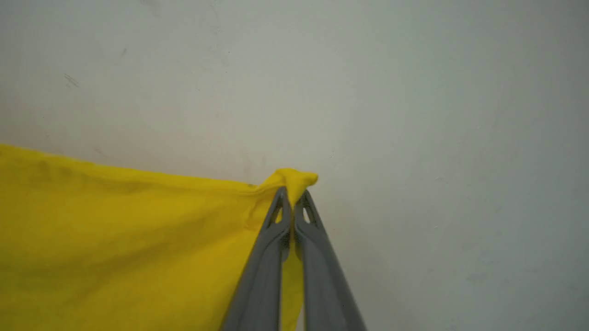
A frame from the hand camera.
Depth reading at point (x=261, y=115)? Around 20.7 cm.
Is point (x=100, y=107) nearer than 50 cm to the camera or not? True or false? true
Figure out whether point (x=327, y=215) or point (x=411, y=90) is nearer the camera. Point (x=411, y=90) is closer.
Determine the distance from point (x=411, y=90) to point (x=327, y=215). About 14.2 cm, straight-line.
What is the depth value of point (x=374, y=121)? Roughly 20.8 cm.
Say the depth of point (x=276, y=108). Looks like 20.6 cm.
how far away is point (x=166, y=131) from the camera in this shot Point (x=166, y=131) sits about 21.0 cm away.
